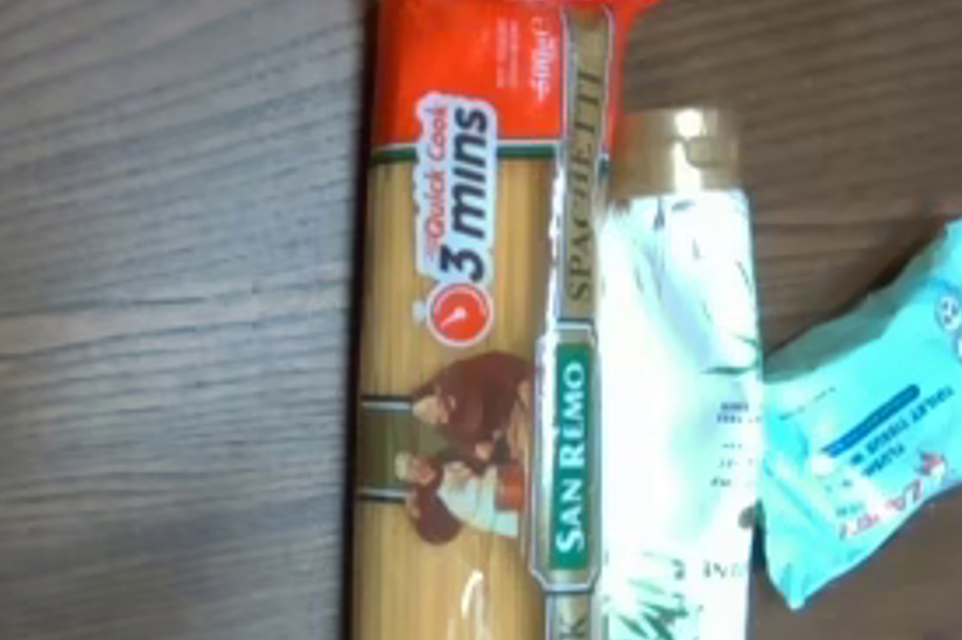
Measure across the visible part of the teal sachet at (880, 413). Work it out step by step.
Real size ~ 7.0 cm
Edge pixels: (816, 327), (939, 493)
Size in pixels = sqrt((939 - 816)**2 + (493 - 327)**2) = 207 px
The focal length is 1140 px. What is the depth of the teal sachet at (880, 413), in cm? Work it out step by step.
Depth = focal length * real size / size in pixels = 1140 * 7.0 / 207 = 38.6 cm
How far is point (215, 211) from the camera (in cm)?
35.9
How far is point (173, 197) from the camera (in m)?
0.356
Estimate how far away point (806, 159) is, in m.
0.411
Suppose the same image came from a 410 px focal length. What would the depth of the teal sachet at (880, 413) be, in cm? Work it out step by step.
Depth = focal length * real size / size in pixels = 410 * 7.0 / 207 = 13.9 cm
